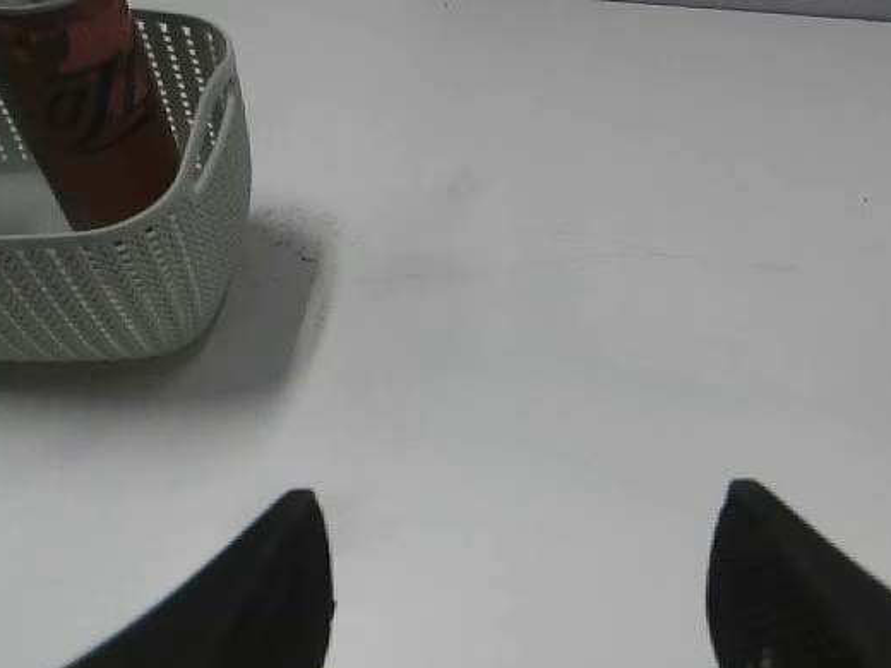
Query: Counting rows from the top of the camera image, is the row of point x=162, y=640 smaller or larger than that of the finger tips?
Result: Larger.
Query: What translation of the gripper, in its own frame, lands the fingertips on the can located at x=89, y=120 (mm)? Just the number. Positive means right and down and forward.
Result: [-159, -30, 235]
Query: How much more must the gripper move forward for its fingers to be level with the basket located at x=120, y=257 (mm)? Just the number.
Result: 202
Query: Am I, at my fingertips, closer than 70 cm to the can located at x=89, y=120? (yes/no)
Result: Yes.
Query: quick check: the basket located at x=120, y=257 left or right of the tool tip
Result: left
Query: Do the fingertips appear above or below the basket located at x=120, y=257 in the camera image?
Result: Below.
